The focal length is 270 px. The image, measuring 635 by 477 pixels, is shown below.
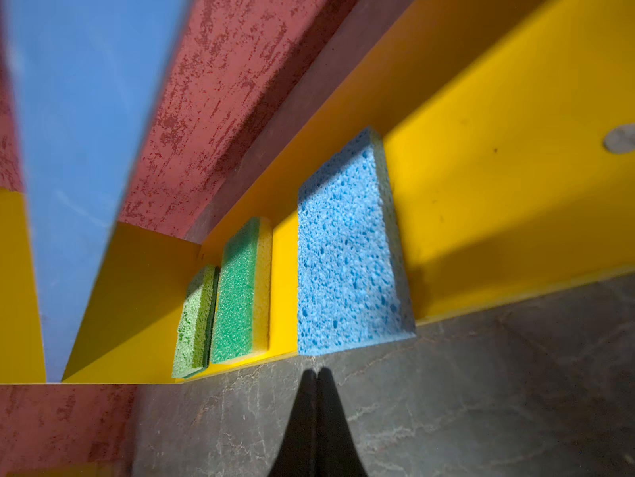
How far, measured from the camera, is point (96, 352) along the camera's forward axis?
1.055 ft

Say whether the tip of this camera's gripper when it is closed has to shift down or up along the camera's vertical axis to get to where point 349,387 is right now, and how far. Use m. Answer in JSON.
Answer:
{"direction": "down", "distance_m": 0.033}

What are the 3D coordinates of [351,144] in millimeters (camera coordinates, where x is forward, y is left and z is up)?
(175, -22, 58)

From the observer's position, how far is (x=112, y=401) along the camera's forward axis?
0.595 metres

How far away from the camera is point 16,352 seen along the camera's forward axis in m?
0.280

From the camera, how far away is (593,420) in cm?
8.6

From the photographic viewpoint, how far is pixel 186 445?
310mm

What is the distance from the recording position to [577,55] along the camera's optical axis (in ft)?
0.338

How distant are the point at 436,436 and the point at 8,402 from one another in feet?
2.521

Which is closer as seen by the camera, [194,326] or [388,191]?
[388,191]

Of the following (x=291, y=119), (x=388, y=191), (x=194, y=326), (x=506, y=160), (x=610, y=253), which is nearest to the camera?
(x=610, y=253)

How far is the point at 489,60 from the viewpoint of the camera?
0.428 ft

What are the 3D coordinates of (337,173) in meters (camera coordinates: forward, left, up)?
(0.178, -0.013, 0.041)

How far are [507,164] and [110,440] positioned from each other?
818 millimetres

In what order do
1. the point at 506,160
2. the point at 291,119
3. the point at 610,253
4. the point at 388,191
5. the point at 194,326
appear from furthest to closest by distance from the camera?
1. the point at 291,119
2. the point at 194,326
3. the point at 388,191
4. the point at 506,160
5. the point at 610,253

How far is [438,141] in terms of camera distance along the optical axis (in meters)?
0.140

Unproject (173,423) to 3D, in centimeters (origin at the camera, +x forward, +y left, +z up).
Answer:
(36.0, 19.4, -23.2)

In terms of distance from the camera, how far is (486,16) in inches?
5.43

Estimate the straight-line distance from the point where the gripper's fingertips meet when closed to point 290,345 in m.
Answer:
0.101

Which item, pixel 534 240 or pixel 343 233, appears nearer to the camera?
pixel 534 240

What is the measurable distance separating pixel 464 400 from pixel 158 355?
0.384m

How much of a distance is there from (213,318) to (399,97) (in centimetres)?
28.6

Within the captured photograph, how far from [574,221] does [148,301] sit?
1.454ft

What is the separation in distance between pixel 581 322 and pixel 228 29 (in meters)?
0.402

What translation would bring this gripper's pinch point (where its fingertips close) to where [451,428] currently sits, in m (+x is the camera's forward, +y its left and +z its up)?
(0.019, -0.059, -0.026)

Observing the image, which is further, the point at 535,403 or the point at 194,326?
the point at 194,326

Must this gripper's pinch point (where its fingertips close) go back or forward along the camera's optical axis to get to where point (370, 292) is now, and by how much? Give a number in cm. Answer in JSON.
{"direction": "forward", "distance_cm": 3.7}
